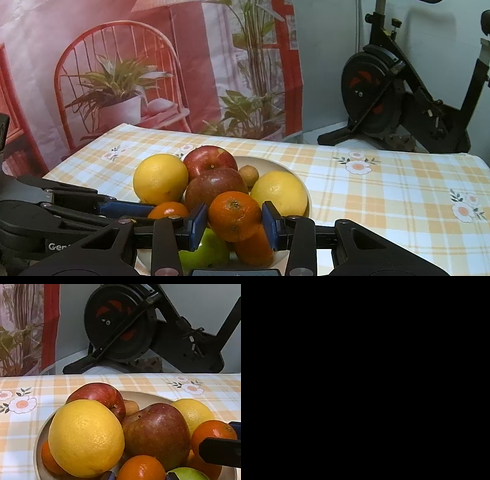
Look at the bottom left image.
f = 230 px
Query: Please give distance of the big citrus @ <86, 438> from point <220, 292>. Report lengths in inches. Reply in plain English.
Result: About 52.4 inches, straight-line.
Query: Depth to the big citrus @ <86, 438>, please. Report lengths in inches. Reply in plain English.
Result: Close to 5.9 inches.
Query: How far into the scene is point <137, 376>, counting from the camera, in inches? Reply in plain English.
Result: About 15.9 inches.
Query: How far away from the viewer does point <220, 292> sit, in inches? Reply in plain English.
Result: 47.2 inches, roughly.
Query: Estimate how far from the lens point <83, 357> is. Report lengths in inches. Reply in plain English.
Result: Estimated at 57.2 inches.
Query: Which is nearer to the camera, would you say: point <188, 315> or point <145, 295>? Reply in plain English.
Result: Point <145, 295>, it seems.
